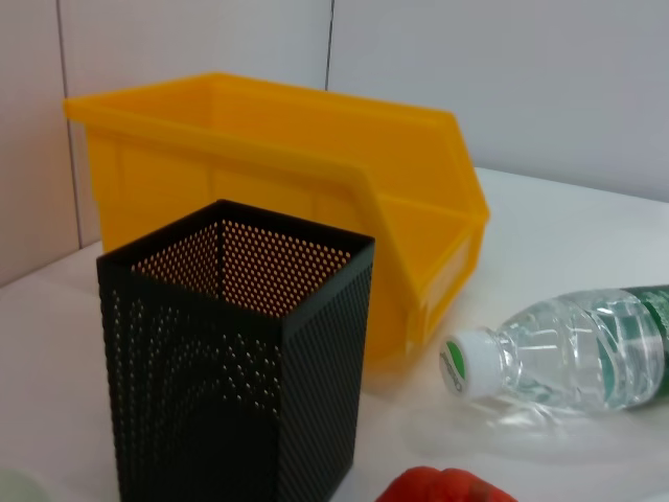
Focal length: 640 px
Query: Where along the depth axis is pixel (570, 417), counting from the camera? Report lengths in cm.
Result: Roughly 32 centimetres.
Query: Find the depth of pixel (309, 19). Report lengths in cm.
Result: Its depth is about 68 centimetres.
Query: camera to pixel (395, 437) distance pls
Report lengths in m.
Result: 0.30 metres, roughly.
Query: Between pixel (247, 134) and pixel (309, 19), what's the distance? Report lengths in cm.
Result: Approximately 29 centimetres.
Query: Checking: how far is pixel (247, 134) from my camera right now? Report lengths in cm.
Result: Roughly 45 centimetres.
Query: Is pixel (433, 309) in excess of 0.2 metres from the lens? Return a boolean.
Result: true
